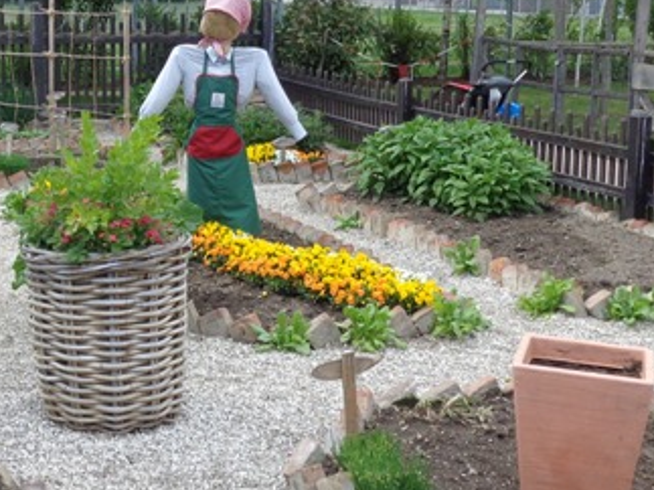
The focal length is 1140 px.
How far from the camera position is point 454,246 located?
8.16 metres

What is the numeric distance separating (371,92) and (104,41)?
4.58 m

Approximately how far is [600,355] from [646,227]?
4923 millimetres

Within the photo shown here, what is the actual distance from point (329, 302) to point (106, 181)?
2.35 meters

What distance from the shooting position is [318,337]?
6141mm

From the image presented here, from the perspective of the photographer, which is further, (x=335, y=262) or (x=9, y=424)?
(x=335, y=262)

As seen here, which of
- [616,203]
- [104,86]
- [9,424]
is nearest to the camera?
[9,424]

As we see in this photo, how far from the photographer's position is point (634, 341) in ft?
21.3

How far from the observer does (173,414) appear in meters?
4.99

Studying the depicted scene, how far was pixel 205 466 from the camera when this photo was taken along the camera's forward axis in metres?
4.51

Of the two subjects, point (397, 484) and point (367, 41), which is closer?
point (397, 484)

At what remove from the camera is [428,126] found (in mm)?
9707

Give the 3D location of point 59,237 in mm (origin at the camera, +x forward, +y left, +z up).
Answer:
(4589, 1092, 27)

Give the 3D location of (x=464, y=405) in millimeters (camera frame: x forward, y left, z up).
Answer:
(4901, -558, -662)

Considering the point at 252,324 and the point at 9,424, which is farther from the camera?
the point at 252,324

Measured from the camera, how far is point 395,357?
6.03 metres

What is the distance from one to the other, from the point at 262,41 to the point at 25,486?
12148 millimetres

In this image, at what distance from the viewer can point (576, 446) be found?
12.1 ft

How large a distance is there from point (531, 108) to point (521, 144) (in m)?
10.5

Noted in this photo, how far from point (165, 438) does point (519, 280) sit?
132 inches

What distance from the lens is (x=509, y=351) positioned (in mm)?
6263

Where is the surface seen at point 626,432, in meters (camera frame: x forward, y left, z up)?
(3.64, -0.89, -0.56)

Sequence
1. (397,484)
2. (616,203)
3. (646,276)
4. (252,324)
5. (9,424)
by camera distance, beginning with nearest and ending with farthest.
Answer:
1. (397,484)
2. (9,424)
3. (252,324)
4. (646,276)
5. (616,203)
